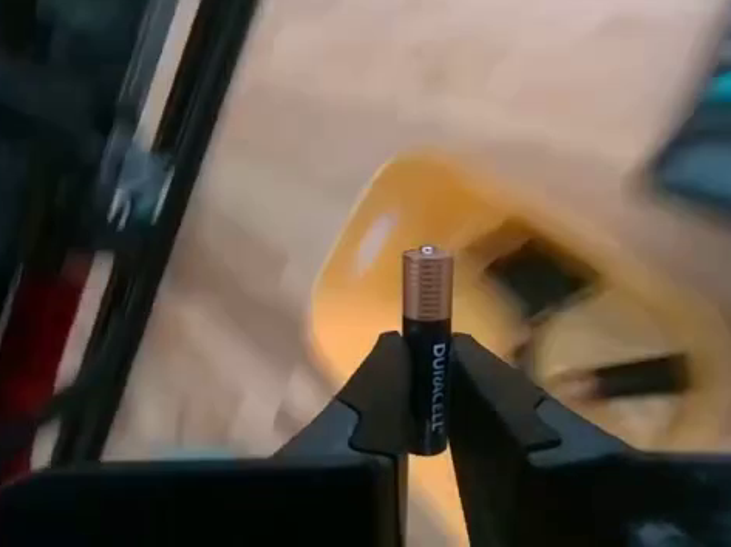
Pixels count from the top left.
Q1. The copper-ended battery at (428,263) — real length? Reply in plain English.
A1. That's around 0.040 m.

